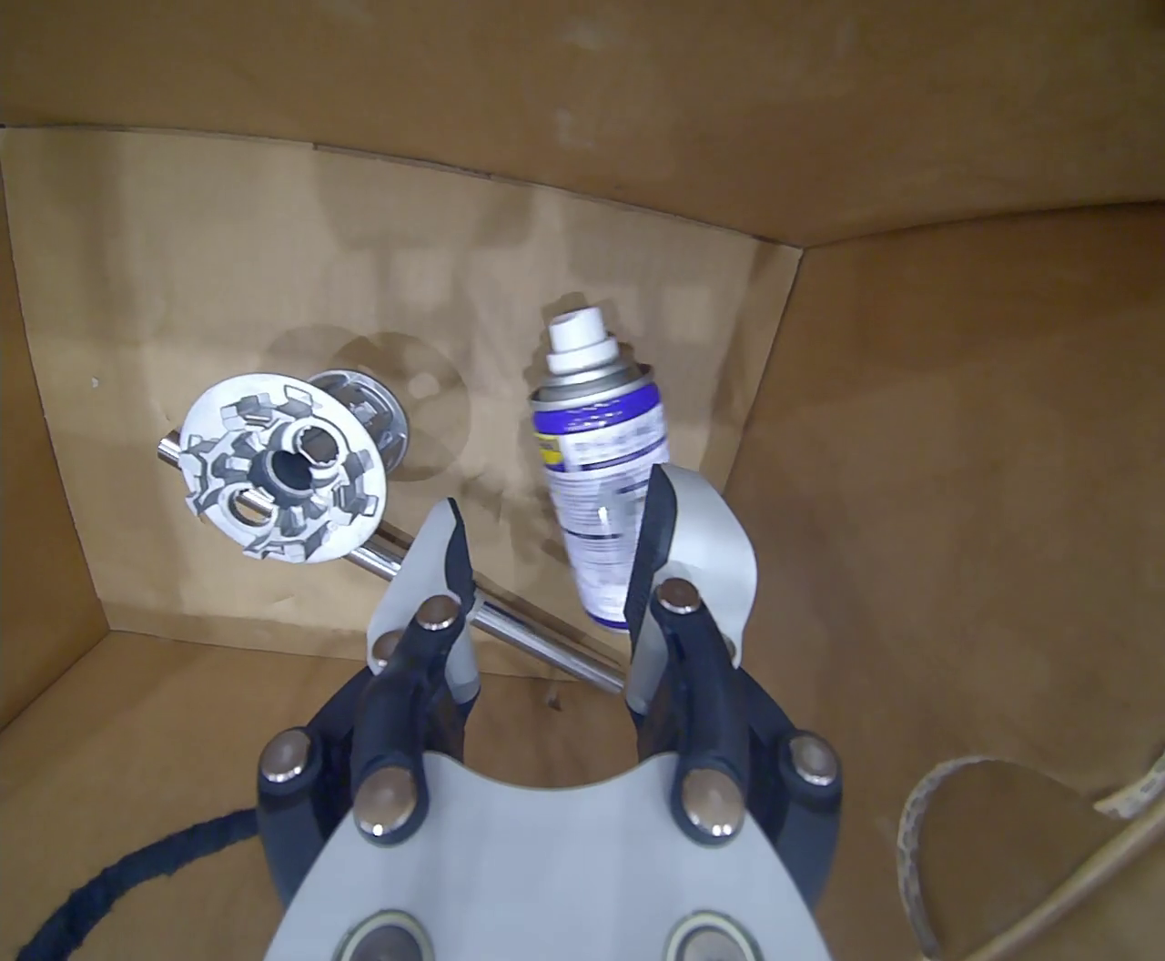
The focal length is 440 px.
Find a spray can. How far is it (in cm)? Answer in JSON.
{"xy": [596, 429], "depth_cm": 14.1}
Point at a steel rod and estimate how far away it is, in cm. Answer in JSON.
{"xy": [528, 627], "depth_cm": 20.9}
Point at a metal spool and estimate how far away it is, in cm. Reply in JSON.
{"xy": [279, 468], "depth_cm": 13.3}
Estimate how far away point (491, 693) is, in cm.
22.0
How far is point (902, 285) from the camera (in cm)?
11.6
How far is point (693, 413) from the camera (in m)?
0.180
